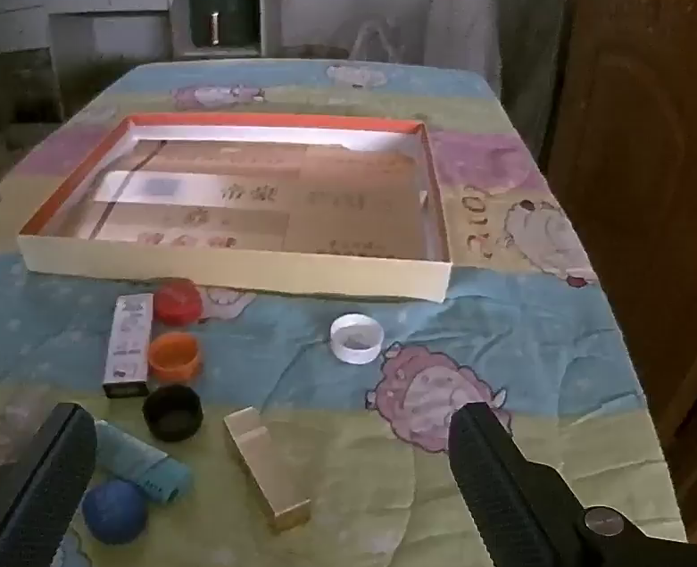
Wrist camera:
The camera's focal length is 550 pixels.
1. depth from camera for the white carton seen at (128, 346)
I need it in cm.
About 29.7 cm from the camera.
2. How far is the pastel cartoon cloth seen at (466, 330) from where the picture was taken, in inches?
Looks like 13.3 in.
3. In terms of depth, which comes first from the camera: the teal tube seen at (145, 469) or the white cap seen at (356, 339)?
The nearer one is the teal tube.
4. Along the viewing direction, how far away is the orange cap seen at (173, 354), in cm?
About 29.4 cm from the camera.
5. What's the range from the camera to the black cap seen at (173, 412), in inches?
Depth: 10.4 in.
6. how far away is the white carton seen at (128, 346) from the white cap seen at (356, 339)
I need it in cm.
About 13.1 cm.
